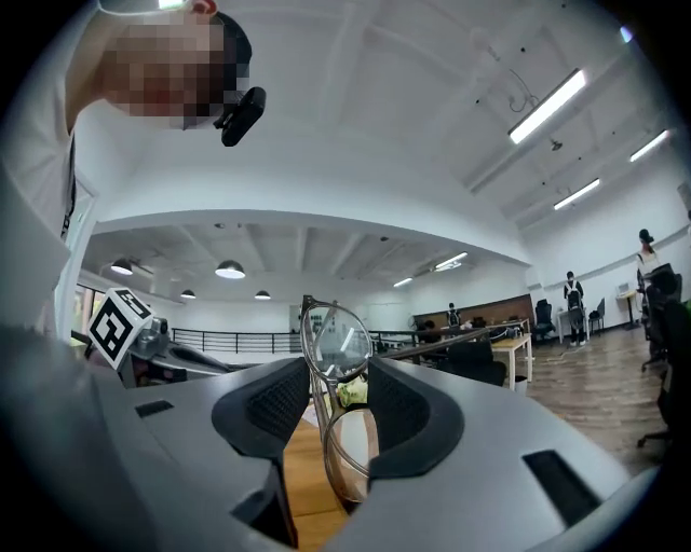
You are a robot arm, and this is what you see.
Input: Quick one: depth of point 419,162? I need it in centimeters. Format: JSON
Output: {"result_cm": 228}
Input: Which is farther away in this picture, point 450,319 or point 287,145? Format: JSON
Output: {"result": "point 450,319"}
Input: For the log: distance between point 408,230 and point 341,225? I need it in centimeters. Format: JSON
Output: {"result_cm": 73}
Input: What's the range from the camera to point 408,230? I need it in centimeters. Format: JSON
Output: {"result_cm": 167}
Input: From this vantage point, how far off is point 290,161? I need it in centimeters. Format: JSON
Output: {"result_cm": 147}
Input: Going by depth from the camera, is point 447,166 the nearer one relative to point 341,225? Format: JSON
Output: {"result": false}
